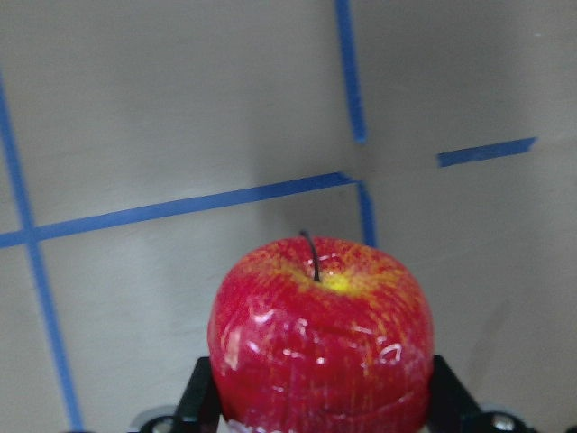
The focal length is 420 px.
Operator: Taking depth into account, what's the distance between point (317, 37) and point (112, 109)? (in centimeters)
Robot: 14.8 cm
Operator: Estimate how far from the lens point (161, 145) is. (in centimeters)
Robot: 28.8 cm
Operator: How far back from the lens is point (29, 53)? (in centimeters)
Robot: 27.4 cm
